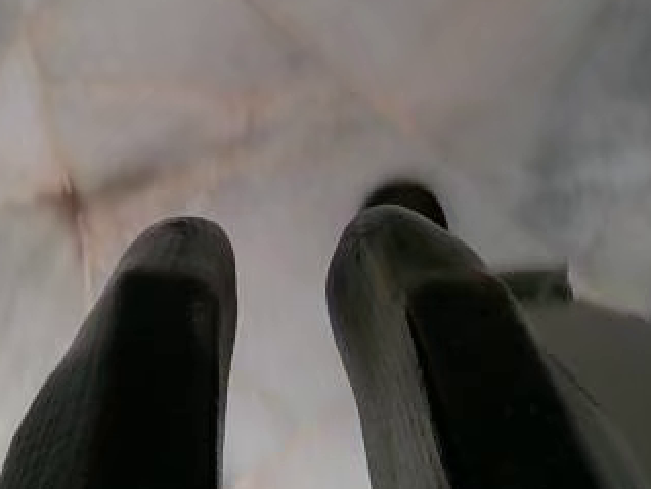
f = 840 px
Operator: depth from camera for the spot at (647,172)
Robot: 26.1 in
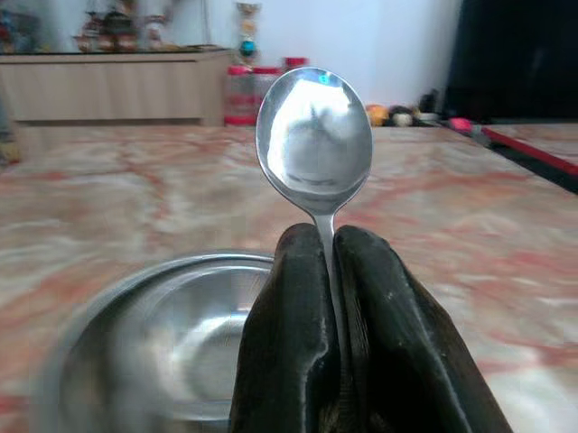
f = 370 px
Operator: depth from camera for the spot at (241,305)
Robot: 9.9 in
